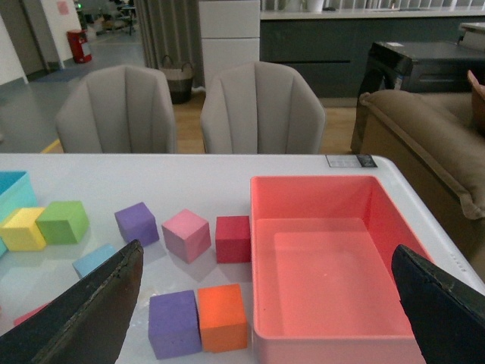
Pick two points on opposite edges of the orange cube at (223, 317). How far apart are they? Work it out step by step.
Real size ≈ 5.9 cm
Edges: (199, 321), (245, 315)
Apparent size = √((245 − 199)² + (321 − 315)²) = 46 px
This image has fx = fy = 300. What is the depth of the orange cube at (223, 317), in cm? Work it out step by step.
Depth = focal length × real size / apparent size = 300 × 5.9 / 46 = 38.5 cm
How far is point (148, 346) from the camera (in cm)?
41.8
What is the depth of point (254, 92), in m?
1.076
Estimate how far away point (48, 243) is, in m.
0.585
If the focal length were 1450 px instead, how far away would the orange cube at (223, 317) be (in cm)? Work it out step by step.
Depth = focal length × real size / apparent size = 1450 × 5.9 / 46 = 186.0 cm
